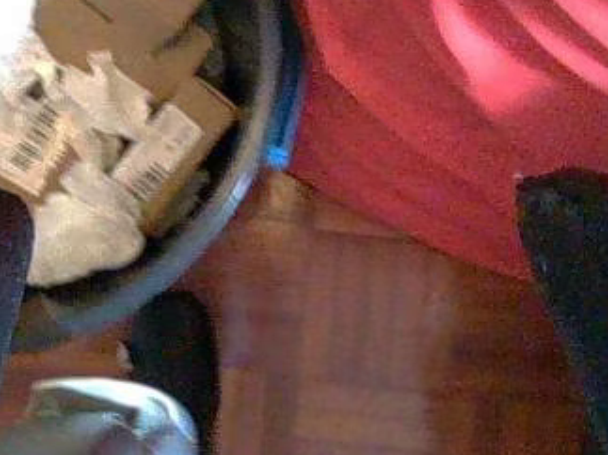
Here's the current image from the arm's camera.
### By how much does the camera's distance to the surface at (112, 25) exceed its distance to the surface at (337, 85)?
About 0.09 metres

### How long would a straight line from the surface at (206, 352) to the surface at (132, 147) be?
About 0.20 metres

### Estimate the camera's range to the surface at (132, 147).
About 0.46 metres

